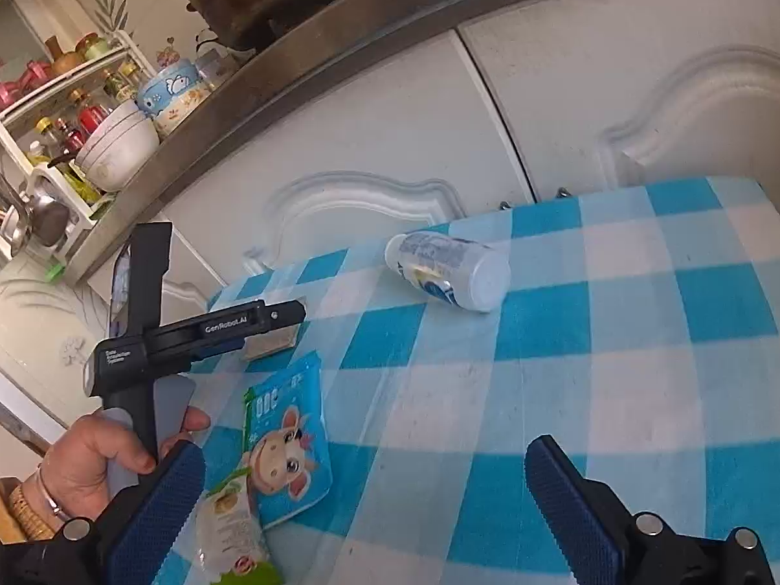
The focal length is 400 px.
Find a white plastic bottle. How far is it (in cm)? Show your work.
Location: (461, 272)
Opposite edges: (437, 297), (456, 238)
Apparent size = √((456 - 437)² + (297 - 238)²) = 62 px
Physical size ≈ 3.8 cm
Distance from the camera = focal length × physical size / apparent size = 400 × 3.8 / 62 = 24.5 cm
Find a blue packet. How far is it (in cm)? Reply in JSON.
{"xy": [285, 433], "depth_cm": 24.3}
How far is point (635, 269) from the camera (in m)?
0.200
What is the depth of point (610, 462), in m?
0.145
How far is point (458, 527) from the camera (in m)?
0.163
